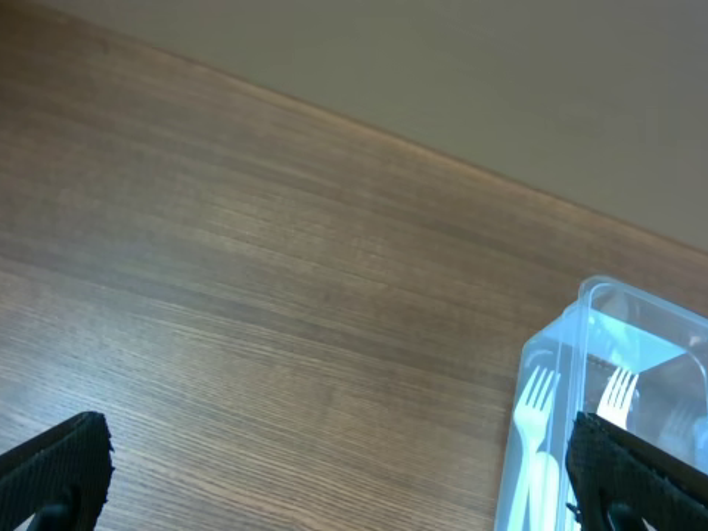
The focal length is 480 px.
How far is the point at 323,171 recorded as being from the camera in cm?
46.9

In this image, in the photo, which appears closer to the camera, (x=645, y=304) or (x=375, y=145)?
(x=645, y=304)

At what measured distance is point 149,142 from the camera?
0.44 meters

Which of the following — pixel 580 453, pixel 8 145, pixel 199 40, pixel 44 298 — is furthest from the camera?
pixel 199 40

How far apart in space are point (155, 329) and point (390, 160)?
0.28 m

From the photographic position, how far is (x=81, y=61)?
469 mm

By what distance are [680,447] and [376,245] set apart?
308mm

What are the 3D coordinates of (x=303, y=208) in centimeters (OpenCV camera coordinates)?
(-4.7, -5.2, 44.2)

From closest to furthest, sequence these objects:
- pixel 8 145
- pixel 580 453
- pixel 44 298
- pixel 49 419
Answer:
pixel 580 453
pixel 49 419
pixel 44 298
pixel 8 145

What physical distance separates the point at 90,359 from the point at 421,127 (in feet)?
1.22

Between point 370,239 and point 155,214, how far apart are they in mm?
190

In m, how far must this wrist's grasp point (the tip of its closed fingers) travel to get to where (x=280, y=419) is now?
0.27

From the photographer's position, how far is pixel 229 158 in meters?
0.45

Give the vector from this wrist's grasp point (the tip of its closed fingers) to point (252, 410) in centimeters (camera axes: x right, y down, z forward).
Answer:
(-7.0, 7.1, 24.8)

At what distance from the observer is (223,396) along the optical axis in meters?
0.34

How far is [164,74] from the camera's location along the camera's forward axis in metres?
0.48

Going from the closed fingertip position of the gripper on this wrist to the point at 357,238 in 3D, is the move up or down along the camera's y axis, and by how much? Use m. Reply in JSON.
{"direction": "up", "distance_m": 0.059}

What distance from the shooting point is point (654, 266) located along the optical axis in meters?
0.51

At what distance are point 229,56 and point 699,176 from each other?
47.7 centimetres

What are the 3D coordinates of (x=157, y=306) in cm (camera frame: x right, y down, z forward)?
(-15.2, 3.1, 36.5)

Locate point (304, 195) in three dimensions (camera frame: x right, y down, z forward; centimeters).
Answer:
(-4.7, -6.6, 44.9)

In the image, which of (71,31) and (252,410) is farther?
(71,31)

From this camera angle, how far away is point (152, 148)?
43.7 cm

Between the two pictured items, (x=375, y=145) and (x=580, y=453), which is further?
(x=375, y=145)

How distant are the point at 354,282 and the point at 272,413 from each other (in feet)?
0.43

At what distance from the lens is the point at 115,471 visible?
0.996 feet

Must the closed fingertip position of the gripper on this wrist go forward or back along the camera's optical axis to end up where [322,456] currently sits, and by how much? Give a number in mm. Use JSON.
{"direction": "forward", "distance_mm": 243}
